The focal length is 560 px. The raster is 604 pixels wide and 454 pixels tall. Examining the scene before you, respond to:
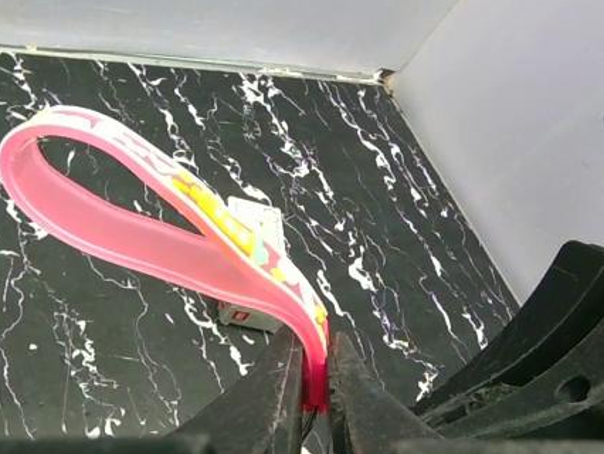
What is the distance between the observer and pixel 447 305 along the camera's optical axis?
62.9 cm

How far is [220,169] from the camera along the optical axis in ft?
1.88

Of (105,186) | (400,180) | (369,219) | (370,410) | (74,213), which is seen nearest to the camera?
(370,410)

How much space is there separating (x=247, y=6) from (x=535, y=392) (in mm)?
603

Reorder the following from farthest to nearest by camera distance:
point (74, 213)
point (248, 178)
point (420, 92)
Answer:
point (420, 92) → point (248, 178) → point (74, 213)

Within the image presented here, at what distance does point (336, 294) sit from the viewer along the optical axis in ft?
1.81

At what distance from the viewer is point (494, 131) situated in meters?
0.77

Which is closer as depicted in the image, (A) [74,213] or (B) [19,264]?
(A) [74,213]

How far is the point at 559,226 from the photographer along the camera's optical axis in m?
0.71

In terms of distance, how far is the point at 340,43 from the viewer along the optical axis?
2.565ft

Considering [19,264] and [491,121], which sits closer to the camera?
[19,264]

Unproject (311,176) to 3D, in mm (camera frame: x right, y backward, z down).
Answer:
(11, -640, -56)

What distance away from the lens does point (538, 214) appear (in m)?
0.73

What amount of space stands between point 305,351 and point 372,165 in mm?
609

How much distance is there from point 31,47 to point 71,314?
285mm

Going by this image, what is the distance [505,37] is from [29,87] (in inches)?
23.01

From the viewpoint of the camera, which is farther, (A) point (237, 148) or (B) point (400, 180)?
(B) point (400, 180)

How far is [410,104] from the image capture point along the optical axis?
877 millimetres

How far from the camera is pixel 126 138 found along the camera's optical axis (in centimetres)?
11.1

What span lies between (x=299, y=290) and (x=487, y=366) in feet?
0.26

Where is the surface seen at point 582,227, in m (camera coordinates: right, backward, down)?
(0.354, -0.690, 0.001)

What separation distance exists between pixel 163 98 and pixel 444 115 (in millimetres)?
430

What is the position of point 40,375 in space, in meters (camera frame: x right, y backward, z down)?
(-0.176, -0.373, 0.100)
